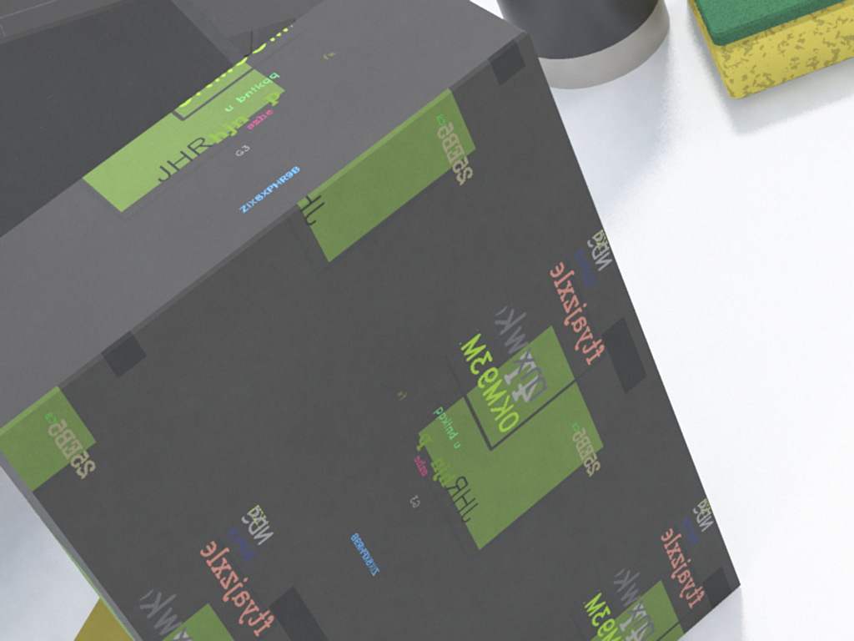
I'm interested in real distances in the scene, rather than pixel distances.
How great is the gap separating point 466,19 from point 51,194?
24.5 cm

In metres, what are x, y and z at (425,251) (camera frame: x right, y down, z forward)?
(0.000, -0.015, 0.454)

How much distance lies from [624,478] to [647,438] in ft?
0.04

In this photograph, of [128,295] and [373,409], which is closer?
[128,295]

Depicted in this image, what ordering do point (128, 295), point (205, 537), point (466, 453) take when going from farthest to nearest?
1. point (466, 453)
2. point (205, 537)
3. point (128, 295)

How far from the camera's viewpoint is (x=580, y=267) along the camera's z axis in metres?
0.48

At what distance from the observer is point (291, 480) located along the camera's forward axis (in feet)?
1.51

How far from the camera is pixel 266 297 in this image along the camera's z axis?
1.421 feet

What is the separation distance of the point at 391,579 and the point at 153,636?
0.215ft

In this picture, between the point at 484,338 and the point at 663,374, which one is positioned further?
the point at 663,374

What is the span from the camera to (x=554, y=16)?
2.420 feet

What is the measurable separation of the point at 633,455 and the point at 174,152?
151mm

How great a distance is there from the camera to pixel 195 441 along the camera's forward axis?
0.44m

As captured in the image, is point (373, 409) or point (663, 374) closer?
point (373, 409)

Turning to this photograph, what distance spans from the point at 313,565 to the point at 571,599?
91 mm

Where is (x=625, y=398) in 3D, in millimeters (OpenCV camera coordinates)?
(50, 20, 515)

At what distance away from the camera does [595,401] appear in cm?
50.9

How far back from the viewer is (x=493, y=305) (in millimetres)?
473

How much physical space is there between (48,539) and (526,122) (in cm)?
30.6

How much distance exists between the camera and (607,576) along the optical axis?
54.4 centimetres

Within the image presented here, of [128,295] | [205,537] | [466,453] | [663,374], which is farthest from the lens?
[663,374]

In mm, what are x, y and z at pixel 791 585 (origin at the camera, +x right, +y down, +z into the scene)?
(104, 75, 576)

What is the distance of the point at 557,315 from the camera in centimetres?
48.7
